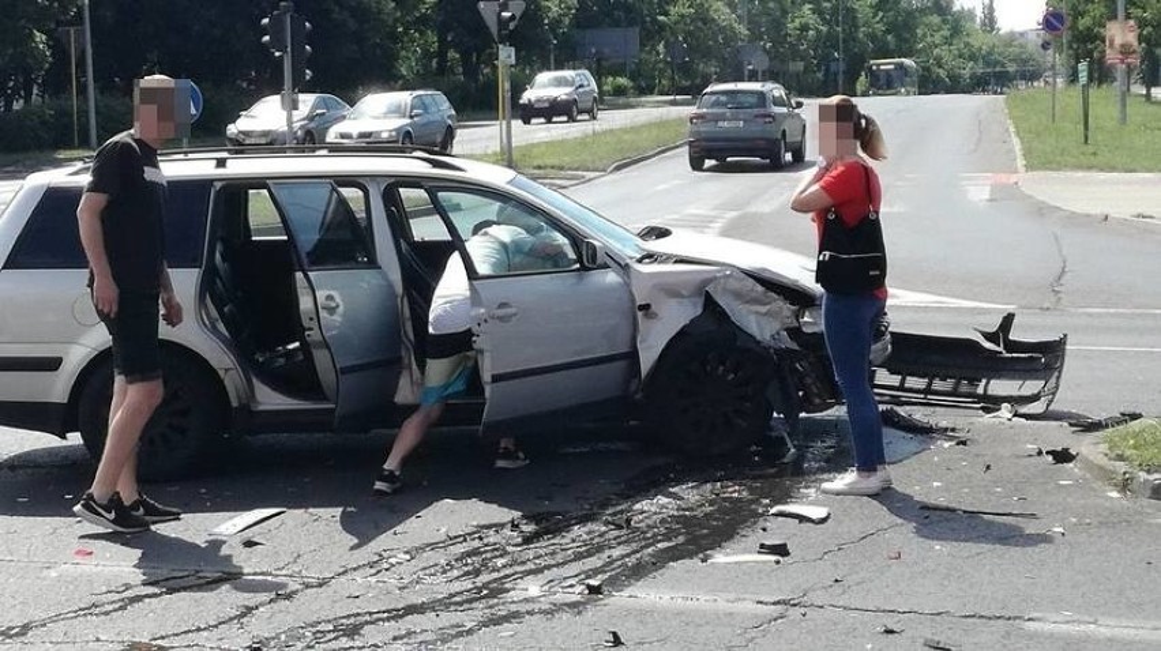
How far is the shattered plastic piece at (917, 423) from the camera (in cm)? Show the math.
Edge pixels: (879, 408), (945, 433)
True size ≈ 39.4 cm
Size in pixels = √((945 − 879)² + (433 − 408)²) = 71 px
Focal length ≈ 1590 px
Distance from the camera = focal length × true size ÷ size in pixels = 1590 × 39.4 ÷ 71 = 882.3 cm
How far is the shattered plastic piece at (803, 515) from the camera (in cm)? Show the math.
Edge pixels: (771, 508), (830, 516)
True size ≈ 26.6 cm
Size in pixels = √((830 − 771)² + (516 − 508)²) = 60 px
Distance from the camera = focal length × true size ÷ size in pixels = 1590 × 26.6 ÷ 60 = 704.9 cm
